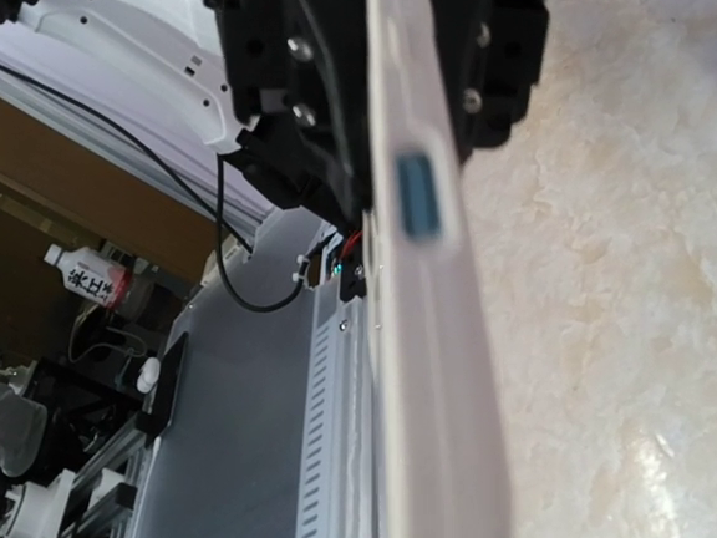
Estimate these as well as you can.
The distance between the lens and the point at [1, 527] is 89.7 cm.
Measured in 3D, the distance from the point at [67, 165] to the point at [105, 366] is 219.2 cm.
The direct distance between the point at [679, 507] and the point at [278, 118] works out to 38.9 cm.
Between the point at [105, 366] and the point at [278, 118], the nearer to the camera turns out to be the point at [278, 118].
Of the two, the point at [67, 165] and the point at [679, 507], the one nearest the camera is the point at [679, 507].
